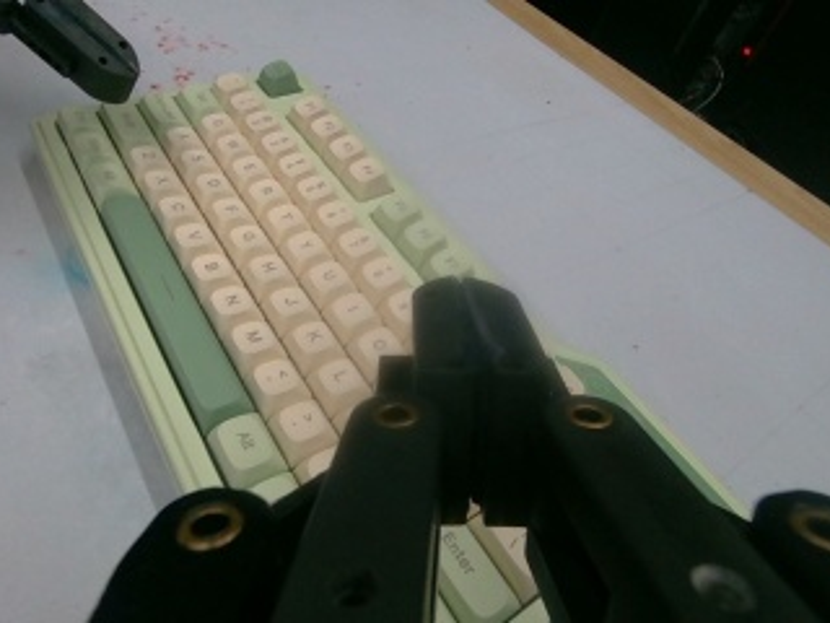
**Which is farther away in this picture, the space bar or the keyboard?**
The keyboard

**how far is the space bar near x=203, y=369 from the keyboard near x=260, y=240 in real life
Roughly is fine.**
About 6 cm

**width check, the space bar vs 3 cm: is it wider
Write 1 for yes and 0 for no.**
0

